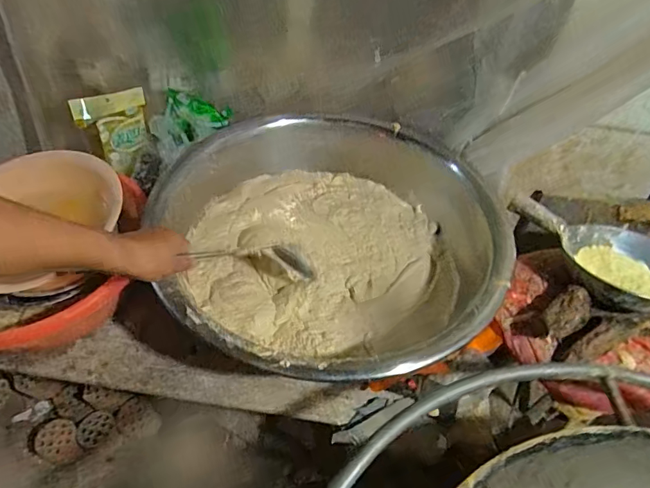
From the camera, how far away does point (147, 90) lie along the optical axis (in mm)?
991

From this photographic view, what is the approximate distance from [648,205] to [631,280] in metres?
0.292

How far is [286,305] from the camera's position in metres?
0.758

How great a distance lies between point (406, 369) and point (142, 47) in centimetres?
84.8

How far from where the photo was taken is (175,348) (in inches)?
29.97

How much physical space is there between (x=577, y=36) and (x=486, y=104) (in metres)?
0.177

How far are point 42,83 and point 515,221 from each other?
1.149 m

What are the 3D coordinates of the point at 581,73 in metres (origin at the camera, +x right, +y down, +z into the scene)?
(0.440, -0.292, 0.776)

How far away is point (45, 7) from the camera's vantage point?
94.4 centimetres

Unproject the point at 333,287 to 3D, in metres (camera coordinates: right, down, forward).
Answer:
(0.014, 0.079, 0.815)

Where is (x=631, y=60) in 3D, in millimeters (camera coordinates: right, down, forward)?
(496, -296, 732)

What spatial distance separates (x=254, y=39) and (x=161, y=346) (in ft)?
1.995

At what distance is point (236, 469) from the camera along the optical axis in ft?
3.997

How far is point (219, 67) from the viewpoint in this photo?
0.932 meters

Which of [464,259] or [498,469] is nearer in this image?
[498,469]

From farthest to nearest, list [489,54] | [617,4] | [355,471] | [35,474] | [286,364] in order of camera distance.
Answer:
[35,474]
[489,54]
[617,4]
[286,364]
[355,471]

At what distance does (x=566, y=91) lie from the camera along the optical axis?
794mm

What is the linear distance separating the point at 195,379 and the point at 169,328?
9.8 cm

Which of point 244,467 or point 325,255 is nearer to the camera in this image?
point 325,255

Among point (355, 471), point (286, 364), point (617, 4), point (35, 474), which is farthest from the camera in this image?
point (35, 474)

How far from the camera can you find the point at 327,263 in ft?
2.780

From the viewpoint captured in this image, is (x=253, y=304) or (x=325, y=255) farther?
(x=325, y=255)

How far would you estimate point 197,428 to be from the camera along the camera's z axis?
4.129 feet
